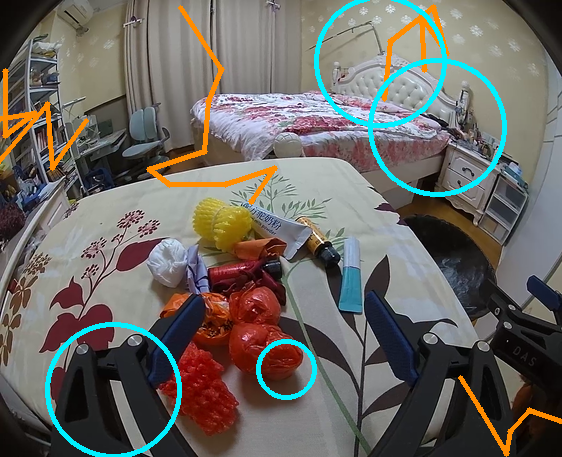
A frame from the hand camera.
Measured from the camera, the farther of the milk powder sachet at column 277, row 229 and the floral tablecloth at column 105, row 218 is the floral tablecloth.
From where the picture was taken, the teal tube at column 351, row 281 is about 206 millimetres away.
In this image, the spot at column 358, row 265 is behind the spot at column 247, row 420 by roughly 107 millimetres.
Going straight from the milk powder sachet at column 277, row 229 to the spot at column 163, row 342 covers 191 millimetres.
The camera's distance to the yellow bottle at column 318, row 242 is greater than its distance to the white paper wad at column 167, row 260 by 34 millimetres.
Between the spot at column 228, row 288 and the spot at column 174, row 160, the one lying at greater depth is the spot at column 174, row 160.
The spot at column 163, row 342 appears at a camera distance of 68 millimetres.
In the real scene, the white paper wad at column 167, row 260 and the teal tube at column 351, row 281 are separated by 188 millimetres, point to point.
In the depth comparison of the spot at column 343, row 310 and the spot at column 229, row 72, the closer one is the spot at column 343, row 310.
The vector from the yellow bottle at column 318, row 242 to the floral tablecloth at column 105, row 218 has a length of 396 millimetres.
